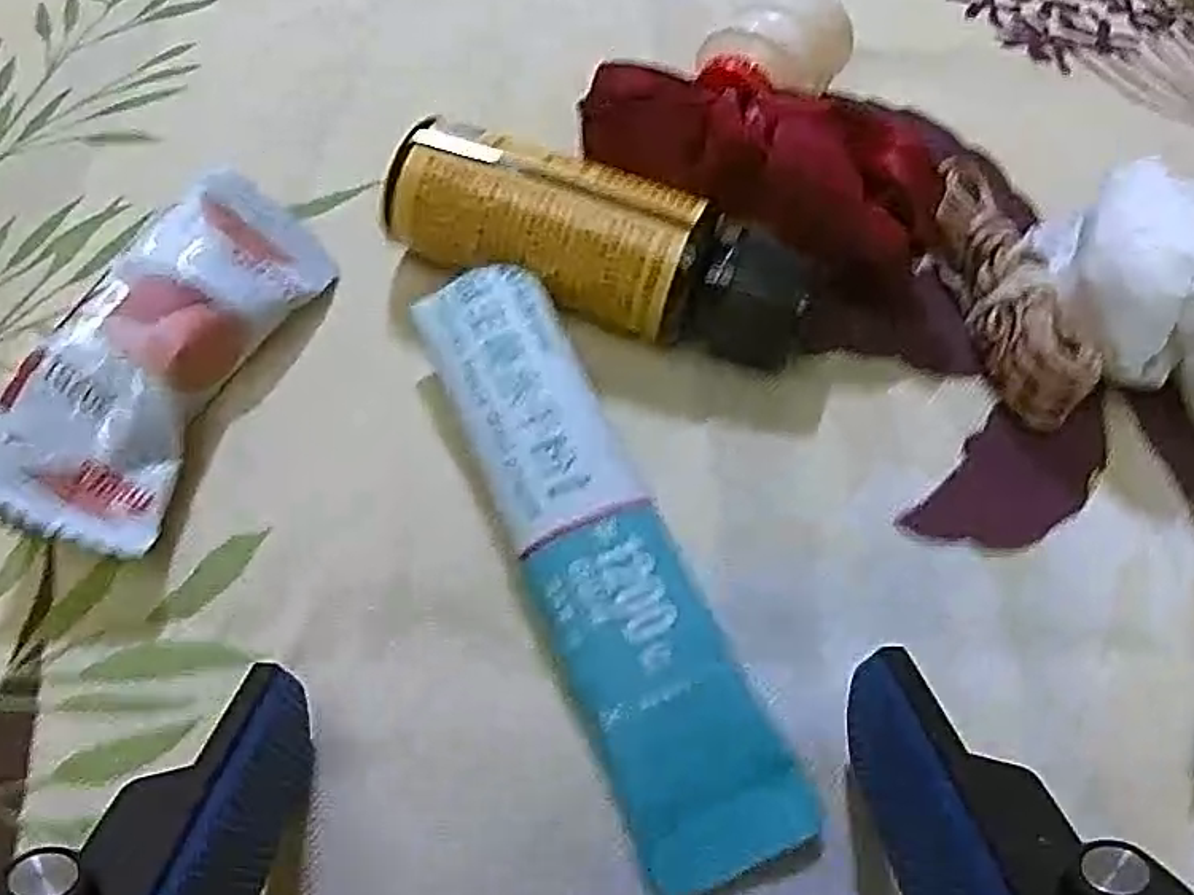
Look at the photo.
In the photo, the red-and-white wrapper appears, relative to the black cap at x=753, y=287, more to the left.
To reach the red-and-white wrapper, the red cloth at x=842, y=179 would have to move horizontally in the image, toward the left.
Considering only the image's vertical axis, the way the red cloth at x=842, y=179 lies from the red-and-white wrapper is up.
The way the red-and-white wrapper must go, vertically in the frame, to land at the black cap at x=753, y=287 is up.
